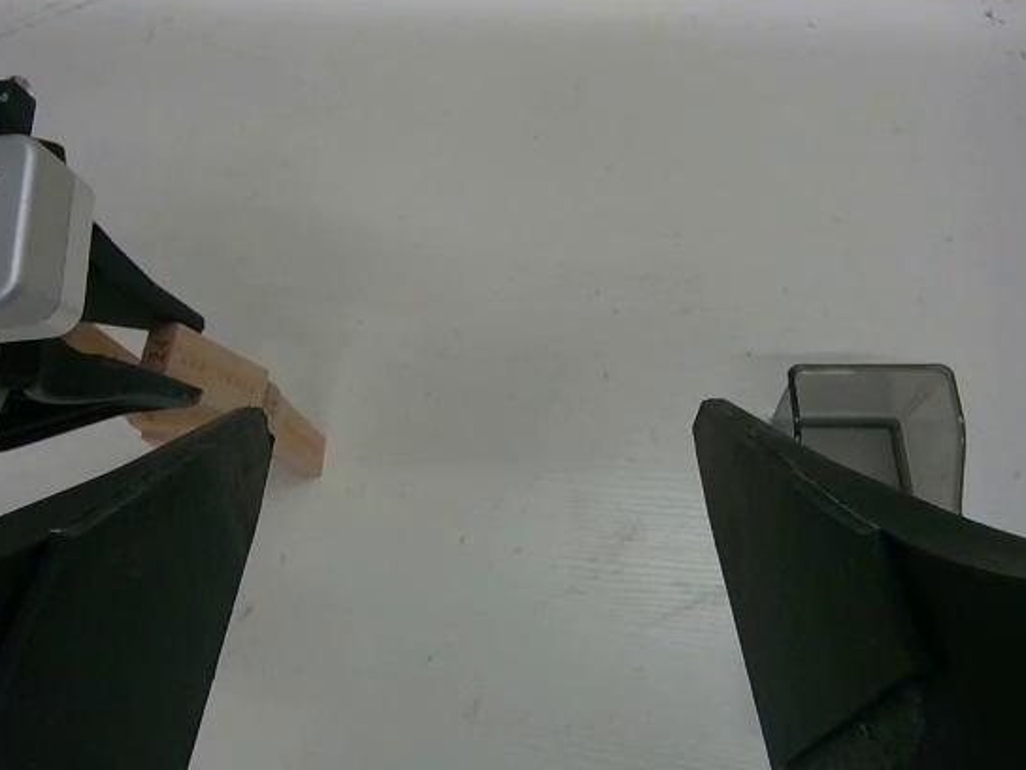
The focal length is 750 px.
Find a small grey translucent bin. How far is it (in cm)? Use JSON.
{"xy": [887, 421], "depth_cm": 41.8}
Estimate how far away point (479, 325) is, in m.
0.482
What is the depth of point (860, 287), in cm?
46.3
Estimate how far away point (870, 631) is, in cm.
7.8
